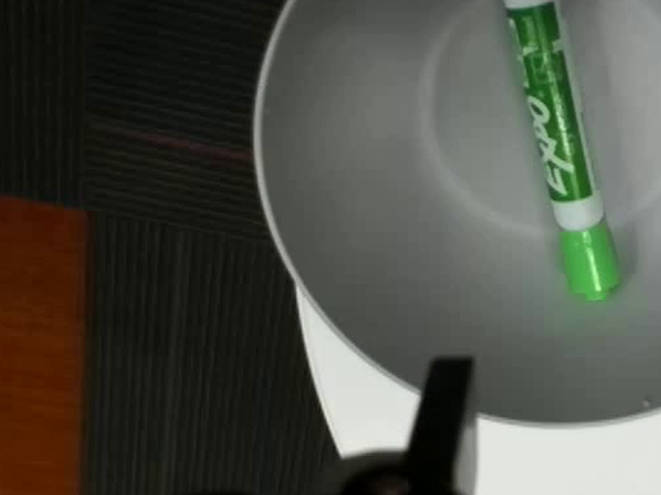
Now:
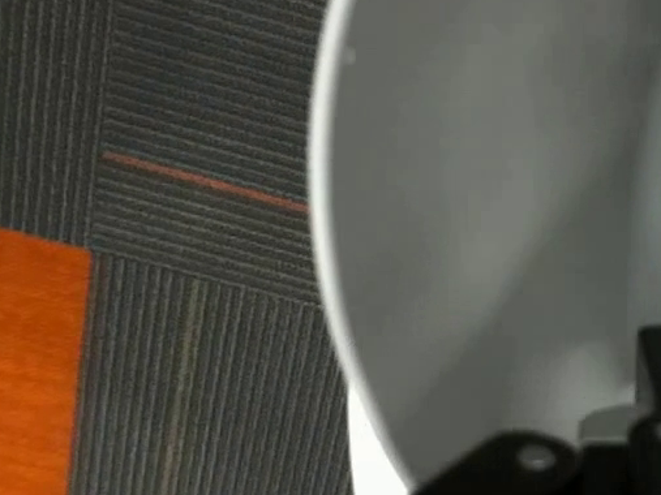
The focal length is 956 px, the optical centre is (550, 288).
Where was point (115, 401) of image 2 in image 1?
[118, 342]
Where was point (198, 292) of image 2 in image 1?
[184, 241]
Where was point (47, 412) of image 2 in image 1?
[59, 355]
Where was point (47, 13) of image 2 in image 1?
[30, 2]
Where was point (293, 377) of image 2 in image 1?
[274, 310]
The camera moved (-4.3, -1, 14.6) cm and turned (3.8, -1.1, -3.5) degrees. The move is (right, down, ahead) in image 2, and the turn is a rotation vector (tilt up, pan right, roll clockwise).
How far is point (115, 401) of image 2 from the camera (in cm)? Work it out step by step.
In image 1: (118, 342)
Lens distortion: small
Corrected for the turn = (118, 342) rotated by (-3.8, 1.1, 3.5) degrees = (133, 379)
Shift in y = 379 - 401 = -22 px
Pixels from centre = 379 - 288 = 91 px
Depth = (focal length * move down - pixels from centre * move ahead) / shift = (956 * (-1) - 91 * 14.6) / (-22) = (-956 - 1328.6) / (-22) = -2284.6 / (-22) = 103.8 cm
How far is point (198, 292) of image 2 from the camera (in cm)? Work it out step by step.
In image 1: (184, 241)
Lens distortion: small
Corrected for the turn = (184, 241) rotated by (-3.8, 1.1, 3.5) degrees = (207, 283)
Shift in x = 207 - 198 = 9 px, too small to triangulate
Estimated depth: about 98.4 cm
